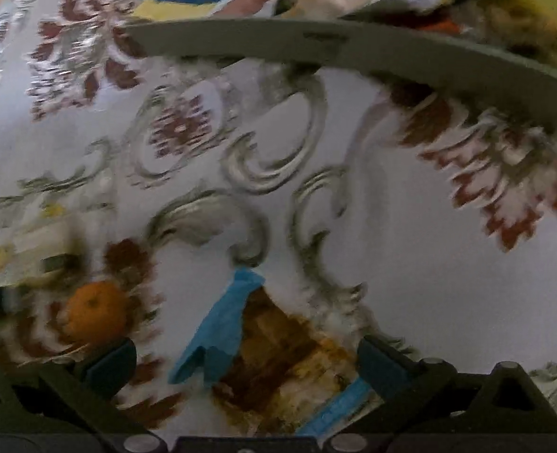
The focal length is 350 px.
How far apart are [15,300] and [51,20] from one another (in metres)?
0.285

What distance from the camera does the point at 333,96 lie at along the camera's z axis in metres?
0.169

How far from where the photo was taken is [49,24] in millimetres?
264

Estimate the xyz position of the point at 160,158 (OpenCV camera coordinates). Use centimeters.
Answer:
(-6.9, -4.2, 20.0)

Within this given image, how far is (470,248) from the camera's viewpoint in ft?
0.425

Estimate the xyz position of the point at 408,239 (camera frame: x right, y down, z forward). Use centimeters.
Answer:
(5.7, 0.5, 14.7)

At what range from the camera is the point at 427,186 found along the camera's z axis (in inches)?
5.62

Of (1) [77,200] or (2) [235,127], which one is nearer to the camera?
(2) [235,127]

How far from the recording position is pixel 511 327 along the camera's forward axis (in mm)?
118

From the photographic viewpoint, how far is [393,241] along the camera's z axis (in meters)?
0.151

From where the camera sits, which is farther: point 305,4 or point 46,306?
point 46,306

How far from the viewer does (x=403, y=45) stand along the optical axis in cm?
13.7

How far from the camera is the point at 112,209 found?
0.682 ft

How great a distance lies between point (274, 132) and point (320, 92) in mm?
32

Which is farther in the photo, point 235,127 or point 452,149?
point 235,127

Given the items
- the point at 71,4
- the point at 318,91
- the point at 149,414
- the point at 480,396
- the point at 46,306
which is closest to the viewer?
the point at 480,396

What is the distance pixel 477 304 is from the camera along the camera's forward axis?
126mm

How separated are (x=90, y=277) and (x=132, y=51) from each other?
0.655ft

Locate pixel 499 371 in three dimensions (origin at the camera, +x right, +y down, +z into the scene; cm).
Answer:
(6.0, 3.7, 7.5)

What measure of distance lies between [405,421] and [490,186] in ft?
0.352

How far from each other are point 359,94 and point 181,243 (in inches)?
4.81

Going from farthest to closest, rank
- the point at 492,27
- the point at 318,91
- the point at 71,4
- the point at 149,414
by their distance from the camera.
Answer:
1. the point at 71,4
2. the point at 318,91
3. the point at 149,414
4. the point at 492,27

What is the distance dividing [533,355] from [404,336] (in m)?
0.061
